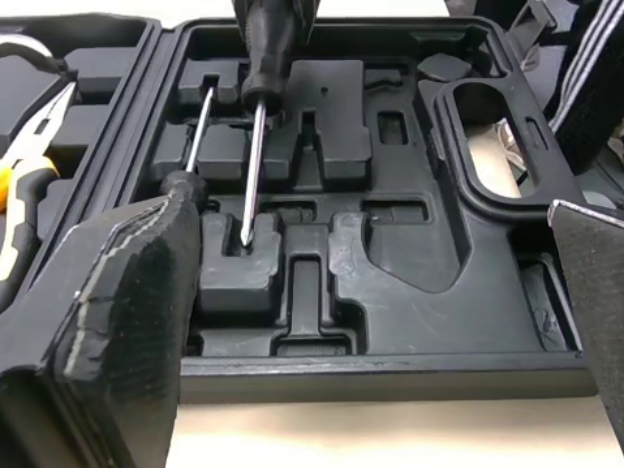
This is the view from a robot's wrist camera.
The surface at <332, 386> lies at roughly 159 mm from the camera.
Seen from the camera, the surface at <493, 305> lies at a depth of 167 mm.
From the viewpoint of this photo, the surface at <267, 78> is 211 mm away.
The vector from the surface at <493, 305> to the surface at <284, 269> has a length of 76 mm.
The camera is separated from the surface at <284, 269> by 193 mm.
